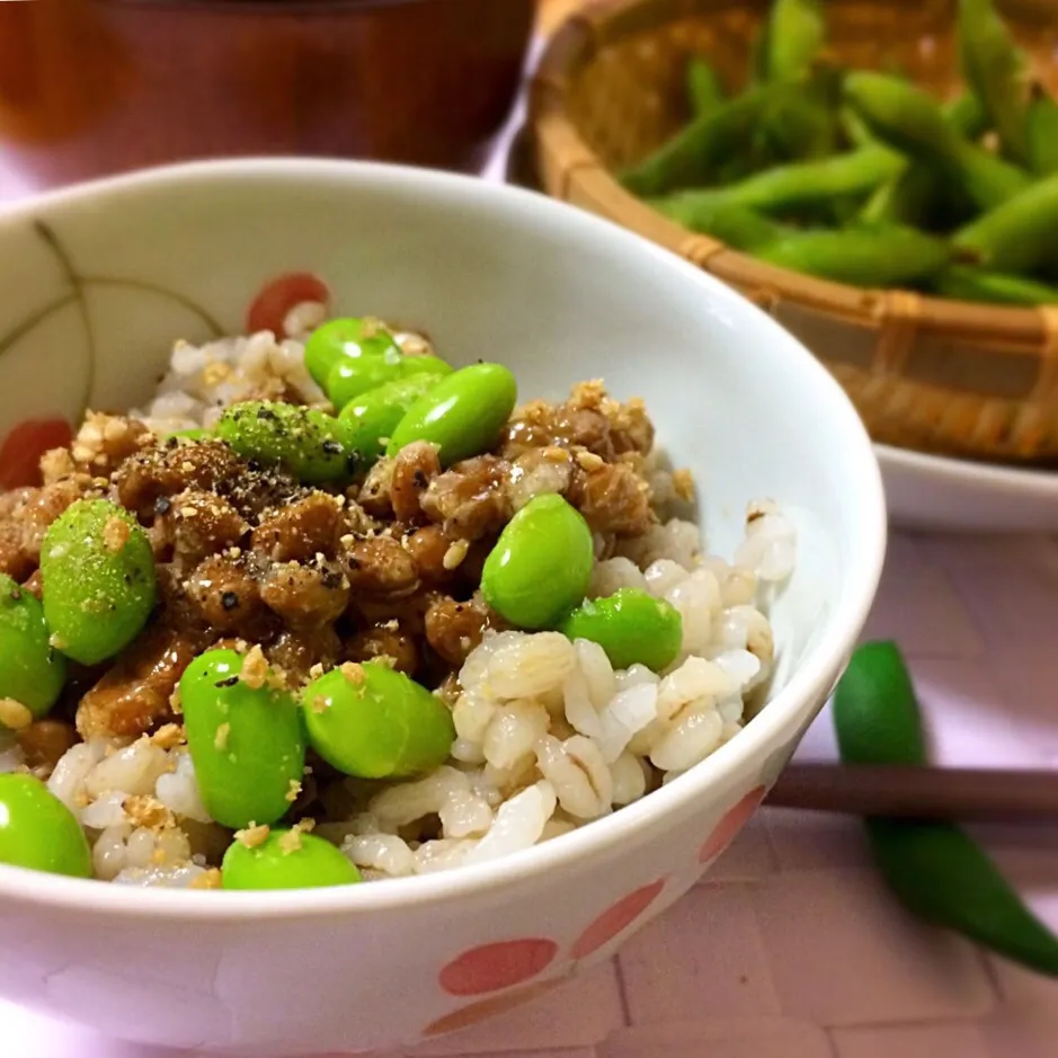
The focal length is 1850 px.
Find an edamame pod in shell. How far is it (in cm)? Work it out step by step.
Location: (861, 255)
Opposite edges: (757, 252), (951, 257)
Size in pixels = sqrt((951 - 757)**2 + (257 - 252)**2) = 194 px
Physical size ~ 4.0 cm
Depth = focal length * physical size / size in pixels = 1850 * 4.0 / 194 = 38.1 cm
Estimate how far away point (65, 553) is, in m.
0.26
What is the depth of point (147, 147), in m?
0.37
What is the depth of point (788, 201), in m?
0.42
